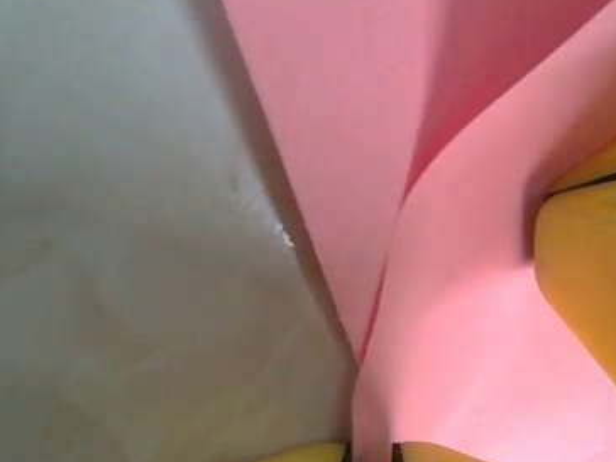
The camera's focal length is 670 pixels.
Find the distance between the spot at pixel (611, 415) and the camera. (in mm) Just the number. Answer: 121
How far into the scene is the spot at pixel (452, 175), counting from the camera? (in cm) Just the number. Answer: 8.4
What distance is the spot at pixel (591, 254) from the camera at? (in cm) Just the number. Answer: 8.1
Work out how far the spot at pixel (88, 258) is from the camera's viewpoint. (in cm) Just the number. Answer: 6.7
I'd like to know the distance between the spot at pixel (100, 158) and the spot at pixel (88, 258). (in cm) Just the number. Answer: 1.0
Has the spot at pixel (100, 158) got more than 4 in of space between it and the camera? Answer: No
